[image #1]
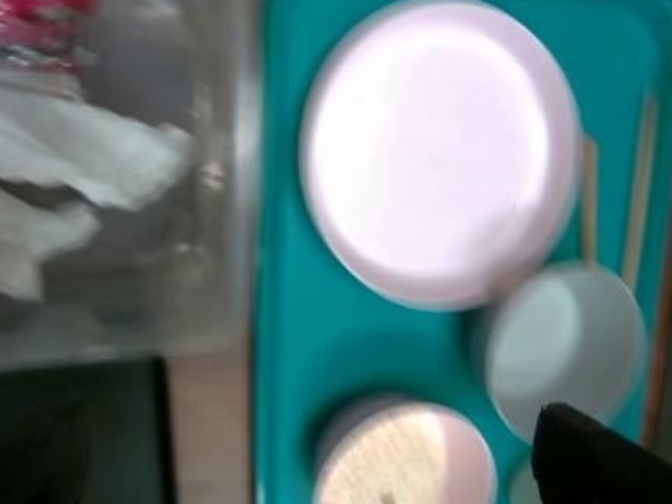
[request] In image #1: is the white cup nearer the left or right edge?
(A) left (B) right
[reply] B
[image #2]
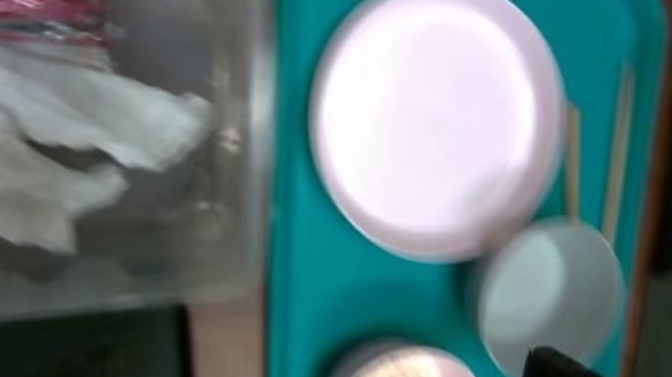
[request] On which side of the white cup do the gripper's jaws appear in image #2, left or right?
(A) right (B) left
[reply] B
